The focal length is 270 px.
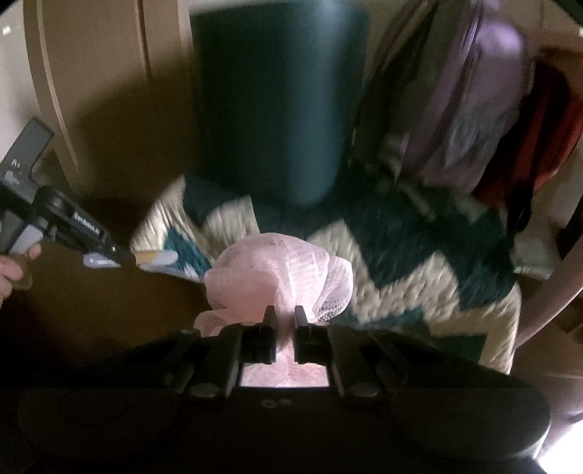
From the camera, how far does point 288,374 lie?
13.1 cm

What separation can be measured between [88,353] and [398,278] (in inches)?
31.69

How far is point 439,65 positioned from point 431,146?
0.133 meters

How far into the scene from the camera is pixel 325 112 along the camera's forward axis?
292 millimetres

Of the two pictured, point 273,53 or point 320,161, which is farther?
point 320,161

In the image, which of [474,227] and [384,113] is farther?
[384,113]

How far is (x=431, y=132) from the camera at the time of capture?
1.158 feet

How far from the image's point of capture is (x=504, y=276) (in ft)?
0.999

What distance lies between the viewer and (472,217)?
393mm

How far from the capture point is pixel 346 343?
0.081 metres

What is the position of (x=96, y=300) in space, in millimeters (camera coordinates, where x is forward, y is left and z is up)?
(708, 605, -173)

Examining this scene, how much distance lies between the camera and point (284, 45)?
8.83 inches

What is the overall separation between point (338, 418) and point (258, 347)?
5.1 centimetres

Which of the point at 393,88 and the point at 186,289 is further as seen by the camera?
the point at 186,289

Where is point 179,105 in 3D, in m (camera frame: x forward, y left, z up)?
(0.728, 0.331, 0.440)

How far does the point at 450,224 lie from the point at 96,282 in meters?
0.989

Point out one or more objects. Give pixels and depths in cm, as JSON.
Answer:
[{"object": "teal-and-cream quilt", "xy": [401, 263], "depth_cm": 33.5}, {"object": "dark green bin", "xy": [277, 102], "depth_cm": 28.1}, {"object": "lilac backpack", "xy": [474, 102], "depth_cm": 29.6}]

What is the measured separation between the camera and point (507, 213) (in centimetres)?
37.4
